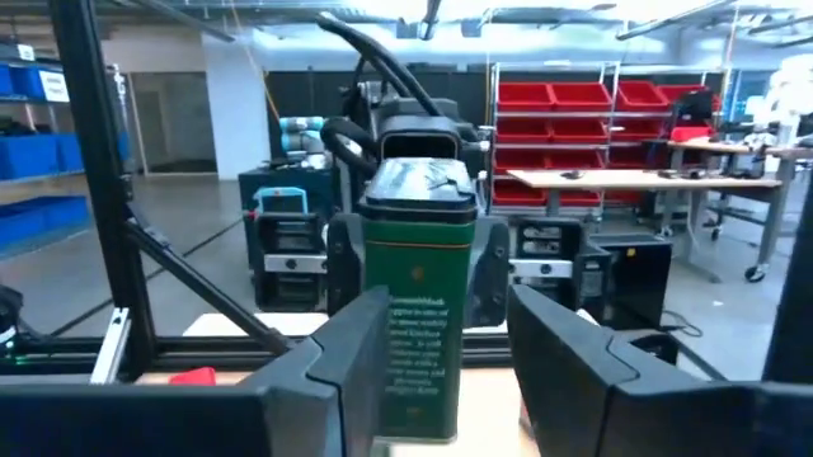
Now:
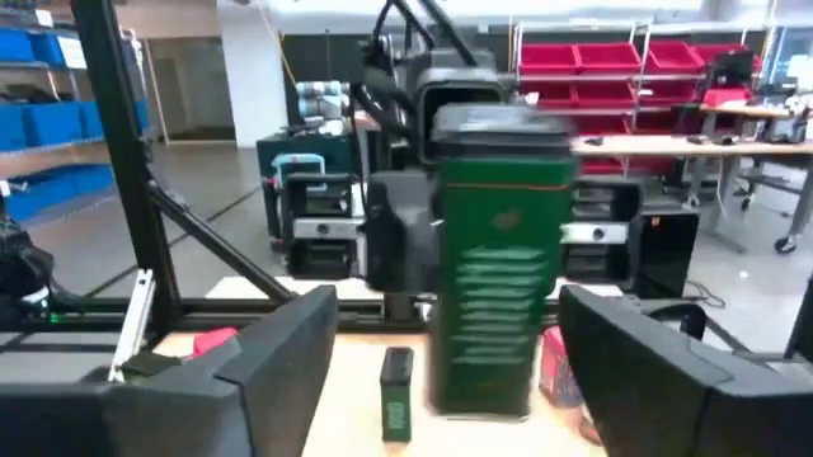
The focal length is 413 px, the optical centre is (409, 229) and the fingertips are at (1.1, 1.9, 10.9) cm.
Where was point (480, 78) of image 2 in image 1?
[436, 127]
